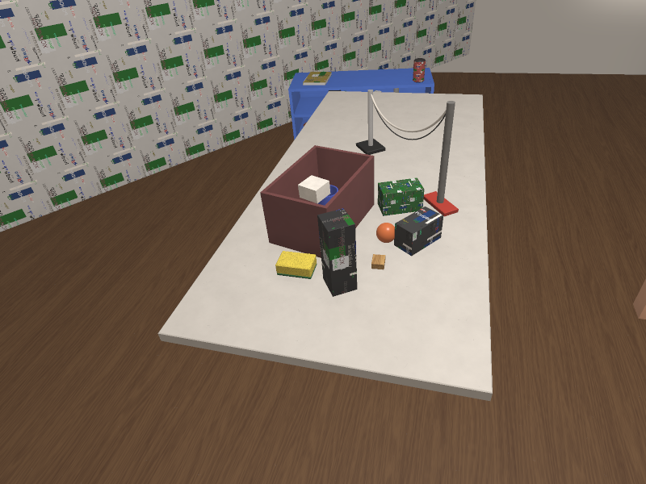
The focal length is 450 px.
<question>Please tell me the depth of the spot at column 157, row 269 as seen from the camera. Answer in metres. Just the number.</question>
<answer>2.71</answer>
<question>Which of the spot at column 325, row 318 or the box near column 400, row 196 is the shorter distance from the camera?</question>
<answer>spot at column 325, row 318</answer>
<question>Compute the depth of the sponge near column 296, row 264 in camera coordinates. Answer in metres. Just the number.</question>
<answer>1.15</answer>
<question>Which is the more distant of the spot at column 469, row 469 and the block near column 378, row 261?</question>
<answer>spot at column 469, row 469</answer>
<question>Distance from camera to the ball near column 385, row 232: does it exceed 2 meters?</question>
<answer>no</answer>
<question>Can you tell how far the spot at column 308, row 214 is from the camera, in metres? Just the number.</question>
<answer>1.14</answer>
